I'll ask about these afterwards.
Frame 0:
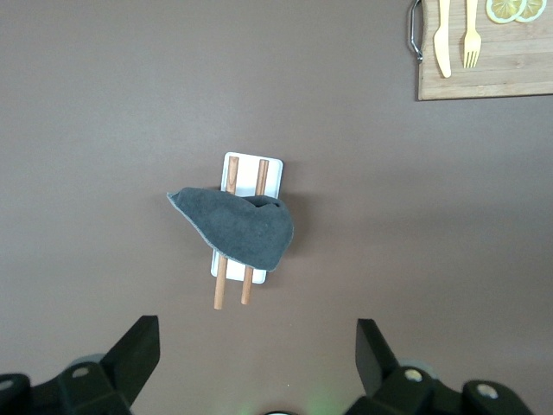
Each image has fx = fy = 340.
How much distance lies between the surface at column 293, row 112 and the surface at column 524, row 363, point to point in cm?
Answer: Around 67.0 cm
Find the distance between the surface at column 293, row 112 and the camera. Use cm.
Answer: Around 59.3 cm
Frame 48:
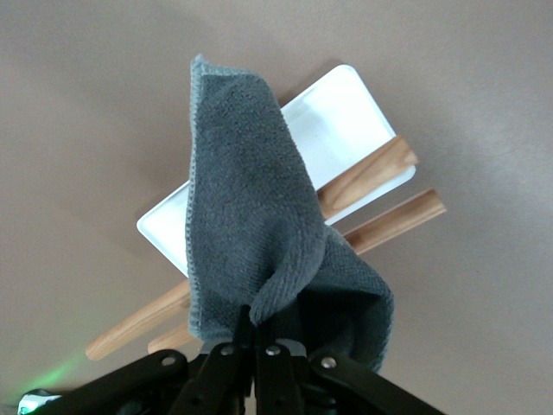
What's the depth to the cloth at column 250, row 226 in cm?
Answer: Around 16.0 cm
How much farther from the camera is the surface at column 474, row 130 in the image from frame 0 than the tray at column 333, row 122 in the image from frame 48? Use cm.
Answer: 32.8 cm
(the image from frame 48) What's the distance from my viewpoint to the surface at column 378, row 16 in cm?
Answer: Around 22.7 cm
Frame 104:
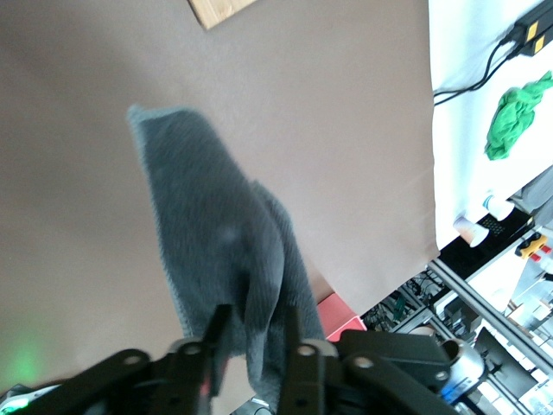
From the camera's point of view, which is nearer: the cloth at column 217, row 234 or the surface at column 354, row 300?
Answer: The cloth at column 217, row 234
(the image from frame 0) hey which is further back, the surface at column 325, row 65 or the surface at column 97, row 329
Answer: The surface at column 97, row 329
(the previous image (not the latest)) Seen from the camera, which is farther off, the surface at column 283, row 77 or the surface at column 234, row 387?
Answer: The surface at column 283, row 77
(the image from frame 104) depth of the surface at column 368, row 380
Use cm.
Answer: Around 10.2 cm
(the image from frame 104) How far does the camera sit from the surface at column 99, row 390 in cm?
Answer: Around 9.7 cm
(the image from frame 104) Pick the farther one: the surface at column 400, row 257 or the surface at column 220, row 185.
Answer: The surface at column 400, row 257
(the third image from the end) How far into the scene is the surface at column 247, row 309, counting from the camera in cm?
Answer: Around 66.5 cm
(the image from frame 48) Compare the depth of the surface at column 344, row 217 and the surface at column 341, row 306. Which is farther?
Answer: The surface at column 344, row 217
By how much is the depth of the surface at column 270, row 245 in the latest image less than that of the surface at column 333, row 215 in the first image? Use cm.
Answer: 45.9 cm
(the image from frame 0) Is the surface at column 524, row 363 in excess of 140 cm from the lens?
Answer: No
